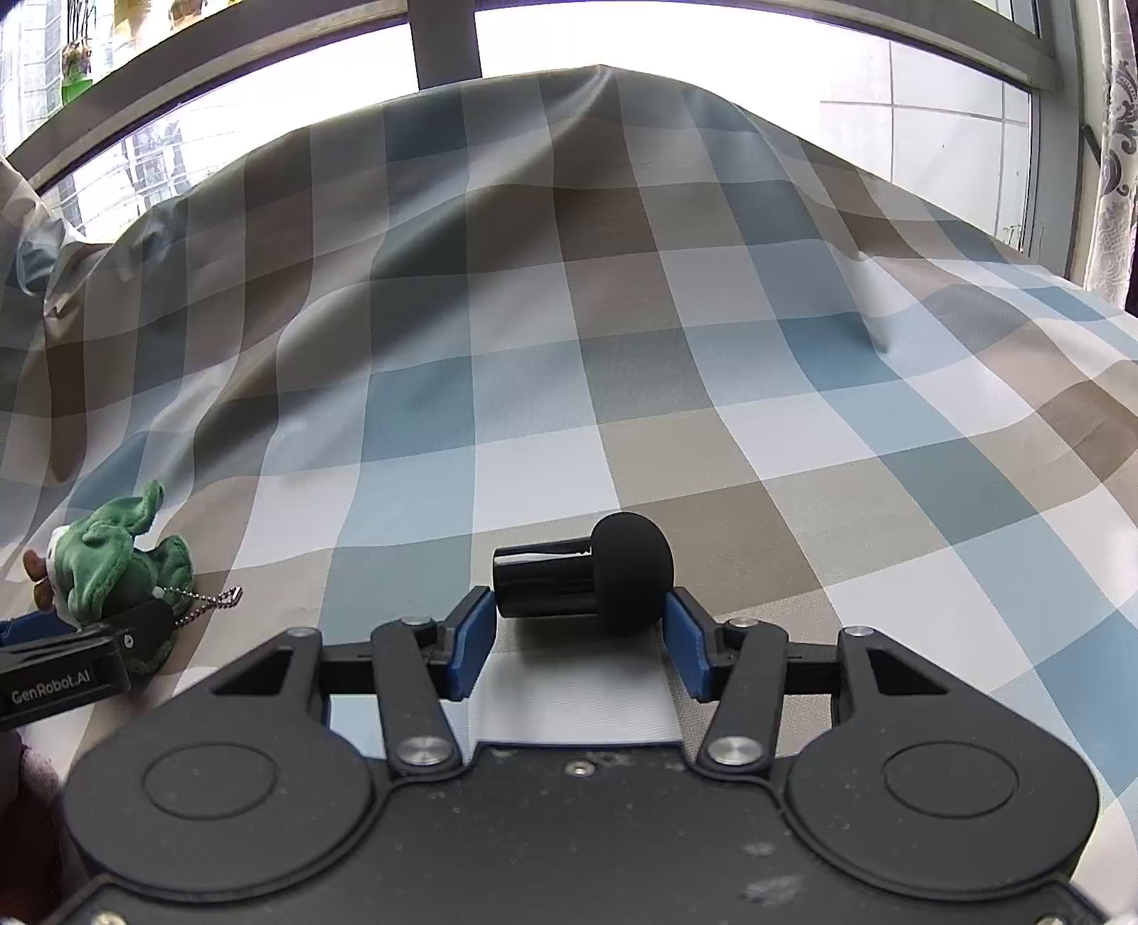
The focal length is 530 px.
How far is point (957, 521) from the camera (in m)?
0.18
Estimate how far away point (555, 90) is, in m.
0.34
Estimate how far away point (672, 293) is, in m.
0.31
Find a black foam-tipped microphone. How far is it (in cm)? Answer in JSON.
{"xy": [614, 573], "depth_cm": 13.4}
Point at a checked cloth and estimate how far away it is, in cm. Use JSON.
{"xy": [444, 326], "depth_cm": 30.6}
